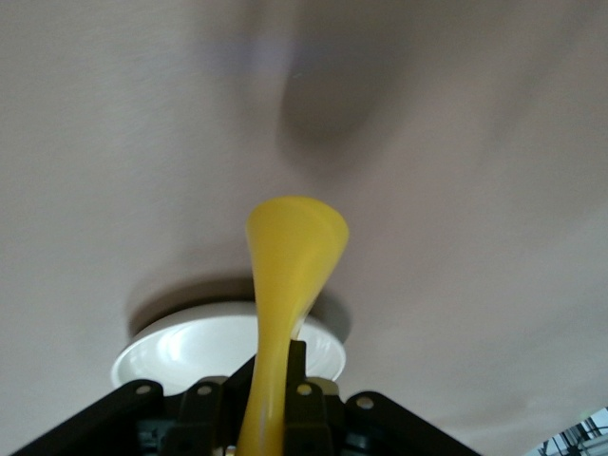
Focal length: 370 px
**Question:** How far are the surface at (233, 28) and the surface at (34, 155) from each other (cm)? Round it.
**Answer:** Approx. 12 centimetres.

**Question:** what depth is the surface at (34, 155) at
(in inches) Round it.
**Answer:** Approx. 7 inches.

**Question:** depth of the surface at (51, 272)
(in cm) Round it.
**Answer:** Approx. 24 centimetres.

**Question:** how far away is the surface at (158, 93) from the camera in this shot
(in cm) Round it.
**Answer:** Approx. 17 centimetres.

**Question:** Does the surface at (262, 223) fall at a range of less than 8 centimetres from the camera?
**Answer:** No.

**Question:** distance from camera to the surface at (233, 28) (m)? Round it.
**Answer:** Approx. 0.15 metres.

